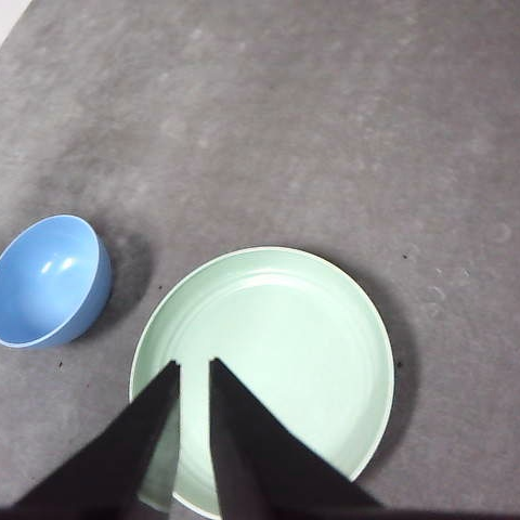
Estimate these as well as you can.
| the blue bowl @ (x=50, y=281) side-to-side offset from the jaws | Left by 6 inches |
| the green plate @ (x=294, y=325) offset from gripper (L/R) | Right by 3 inches |
| forward distance from the gripper tips along the gripper's pointing direction to the blue bowl @ (x=50, y=281) | 14 inches |
